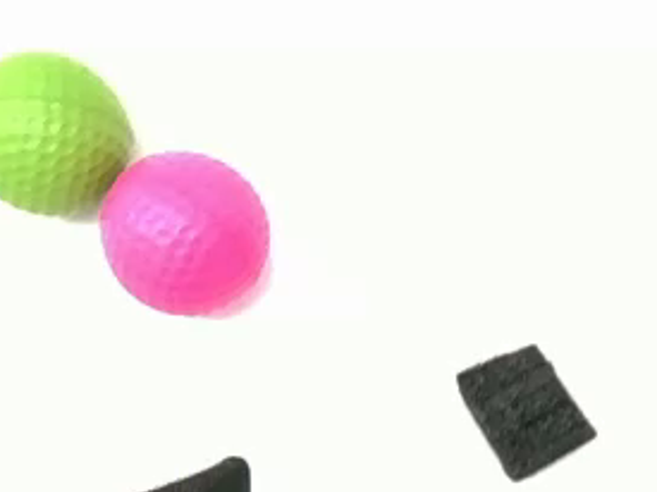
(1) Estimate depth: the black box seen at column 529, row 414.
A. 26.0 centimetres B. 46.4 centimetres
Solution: A. 26.0 centimetres
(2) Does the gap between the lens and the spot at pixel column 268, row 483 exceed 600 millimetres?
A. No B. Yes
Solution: A. No
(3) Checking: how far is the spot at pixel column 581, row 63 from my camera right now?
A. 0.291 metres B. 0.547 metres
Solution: A. 0.291 metres
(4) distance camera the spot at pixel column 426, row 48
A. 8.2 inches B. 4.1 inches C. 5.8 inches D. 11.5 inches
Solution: D. 11.5 inches
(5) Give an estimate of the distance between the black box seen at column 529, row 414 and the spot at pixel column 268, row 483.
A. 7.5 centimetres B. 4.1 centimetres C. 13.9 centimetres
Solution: A. 7.5 centimetres
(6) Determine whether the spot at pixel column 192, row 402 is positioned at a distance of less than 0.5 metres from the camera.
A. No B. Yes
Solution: B. Yes
